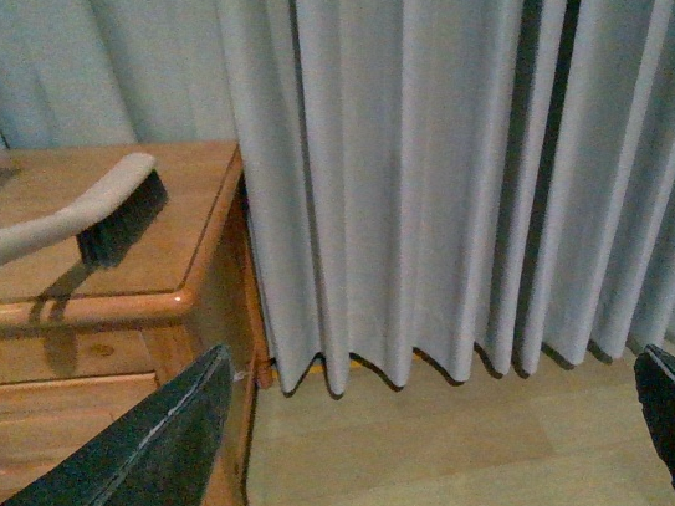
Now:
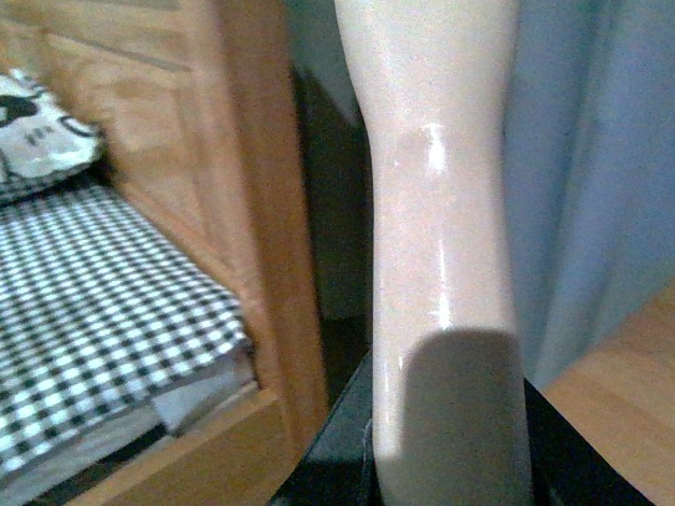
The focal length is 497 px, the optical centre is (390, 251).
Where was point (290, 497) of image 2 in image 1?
on the gripper
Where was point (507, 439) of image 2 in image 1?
on the gripper
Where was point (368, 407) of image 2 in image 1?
on the gripper
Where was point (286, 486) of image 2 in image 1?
on the gripper
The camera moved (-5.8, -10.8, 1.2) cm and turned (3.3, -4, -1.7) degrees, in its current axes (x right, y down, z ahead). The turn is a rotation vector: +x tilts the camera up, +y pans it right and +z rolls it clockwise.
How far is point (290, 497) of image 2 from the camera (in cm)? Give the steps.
In image 1: it moves with the camera, so can't triangulate
Estimated depth ≈ 6.1 cm
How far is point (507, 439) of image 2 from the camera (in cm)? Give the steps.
In image 1: it moves with the camera, so can't triangulate
Estimated depth ≈ 6.7 cm
